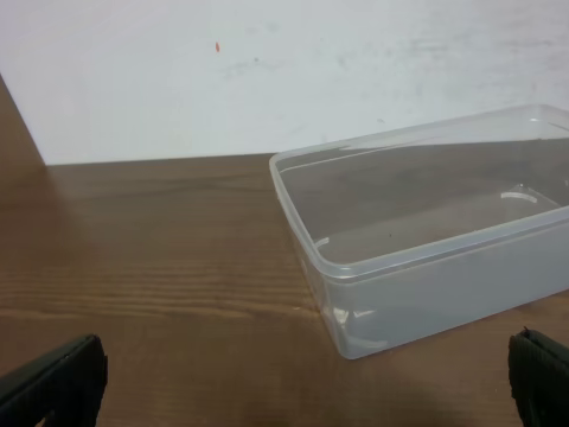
Along the camera's viewing axis, the point at (34, 191) is 24.6 inches out.
Along the camera's viewing axis, the point at (210, 170) is 23.9 inches out.
Along the camera's viewing axis, the point at (391, 195) is 16.3 inches out.
Along the camera's viewing axis, the point at (263, 20) is 20.4 inches out.
